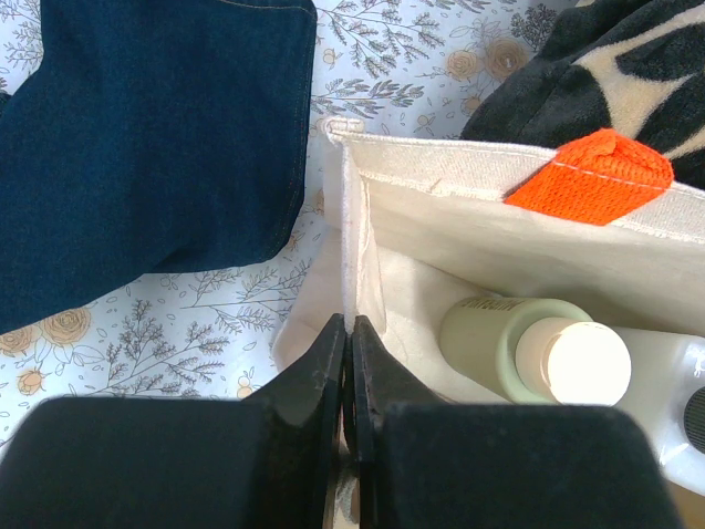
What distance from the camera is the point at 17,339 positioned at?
1.126 ft

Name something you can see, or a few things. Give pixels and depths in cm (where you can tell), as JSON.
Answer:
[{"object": "clear bottle", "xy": [675, 403]}, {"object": "pale greenish bottle", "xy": [501, 336], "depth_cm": 24.4}, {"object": "orange handle", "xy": [595, 176], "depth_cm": 12.9}]

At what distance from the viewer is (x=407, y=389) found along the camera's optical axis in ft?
0.278

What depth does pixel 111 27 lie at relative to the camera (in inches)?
11.19

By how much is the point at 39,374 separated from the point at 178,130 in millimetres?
232

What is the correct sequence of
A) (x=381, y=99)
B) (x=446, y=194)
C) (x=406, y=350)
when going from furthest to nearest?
1. (x=381, y=99)
2. (x=406, y=350)
3. (x=446, y=194)

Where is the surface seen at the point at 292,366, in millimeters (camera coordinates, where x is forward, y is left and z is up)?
(97, 14, -23)

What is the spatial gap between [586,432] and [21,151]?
1.182 ft

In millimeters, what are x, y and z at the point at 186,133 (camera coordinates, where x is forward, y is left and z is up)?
(287, 111, 87)

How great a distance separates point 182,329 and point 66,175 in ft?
0.465

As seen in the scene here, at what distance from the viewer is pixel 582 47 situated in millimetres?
276

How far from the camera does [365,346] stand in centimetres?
11.2

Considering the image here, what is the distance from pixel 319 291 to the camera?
354 mm

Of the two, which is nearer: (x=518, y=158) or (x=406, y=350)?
(x=518, y=158)

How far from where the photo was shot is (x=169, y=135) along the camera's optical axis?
282 mm

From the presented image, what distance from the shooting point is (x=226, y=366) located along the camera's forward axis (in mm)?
355

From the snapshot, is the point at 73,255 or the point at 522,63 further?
the point at 522,63

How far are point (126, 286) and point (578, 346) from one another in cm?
33.1
